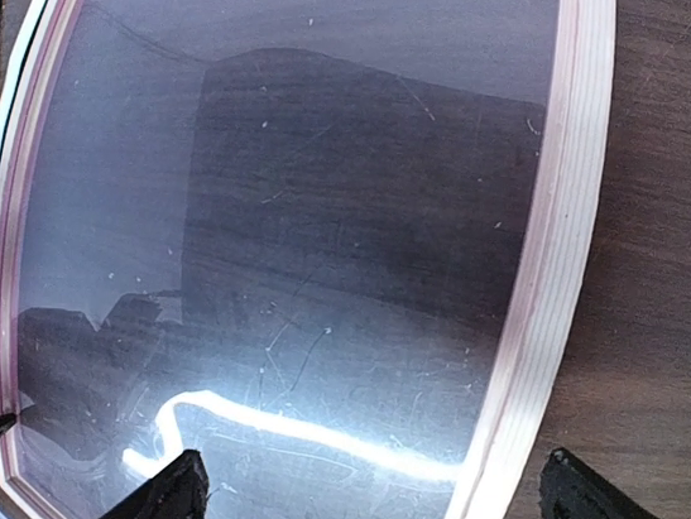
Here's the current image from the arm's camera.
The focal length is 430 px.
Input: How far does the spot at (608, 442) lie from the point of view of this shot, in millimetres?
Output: 133 mm
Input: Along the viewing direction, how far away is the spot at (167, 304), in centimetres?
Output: 19.1 cm
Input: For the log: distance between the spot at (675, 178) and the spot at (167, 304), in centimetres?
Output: 22.3 cm
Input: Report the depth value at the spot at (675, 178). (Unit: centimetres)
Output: 12.4 cm
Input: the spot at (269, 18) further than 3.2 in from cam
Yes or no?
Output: Yes
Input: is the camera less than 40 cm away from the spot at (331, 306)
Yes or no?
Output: Yes
